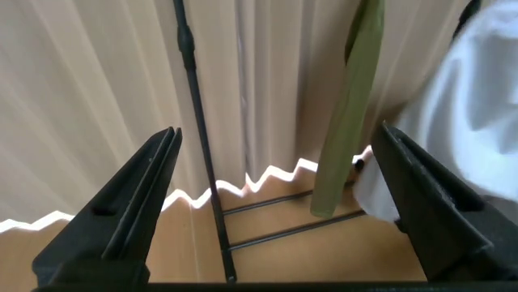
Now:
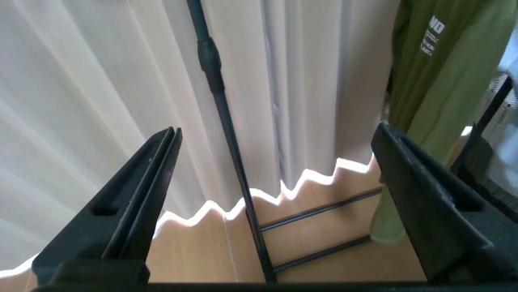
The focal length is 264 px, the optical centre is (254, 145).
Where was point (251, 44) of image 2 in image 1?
[224, 42]
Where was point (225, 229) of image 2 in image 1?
[190, 216]
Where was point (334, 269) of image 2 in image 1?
[286, 251]
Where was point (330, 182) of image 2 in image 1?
[291, 179]
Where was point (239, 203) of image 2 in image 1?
[206, 193]
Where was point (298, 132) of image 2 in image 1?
[262, 127]
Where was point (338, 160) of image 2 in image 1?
[300, 159]
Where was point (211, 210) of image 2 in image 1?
[179, 198]
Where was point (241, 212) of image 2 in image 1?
[207, 201]
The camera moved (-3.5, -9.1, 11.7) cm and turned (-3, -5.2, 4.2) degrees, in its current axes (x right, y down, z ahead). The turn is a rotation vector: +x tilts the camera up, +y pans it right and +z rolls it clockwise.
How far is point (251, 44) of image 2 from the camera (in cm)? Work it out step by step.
In image 1: (224, 42)
Lens distortion: small
Corrected for the turn = (224, 42) rotated by (3, 5.2, -4.2) degrees = (240, 28)
Shift in y = 28 − 44 = -16 px
Pixels from centre = 28 − 145 = -117 px
Depth = (focal length × move down − pixels from centre × move ahead) ÷ shift = (264 × (-9.1) − (-117) × 11.7) ÷ (-16) = (-2402.4 − (-1368.9)) ÷ (-16) = -1033.5 ÷ (-16) = 64.6 cm
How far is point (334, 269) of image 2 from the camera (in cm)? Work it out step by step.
In image 1: (286, 251)
Lens distortion: small
Corrected for the turn = (286, 251) rotated by (3, 5.2, -4.2) degrees = (317, 233)
Shift in y = 233 − 269 = -36 px
Pixels from centre = 233 − 145 = 88 px
Depth = (focal length × move down − pixels from centre × move ahead) ÷ shift = (264 × (-9.1) − 88 × 11.7) ÷ (-36) = (-2402.4 − 1029.6) ÷ (-36) = -3432 ÷ (-36) = 95.3 cm
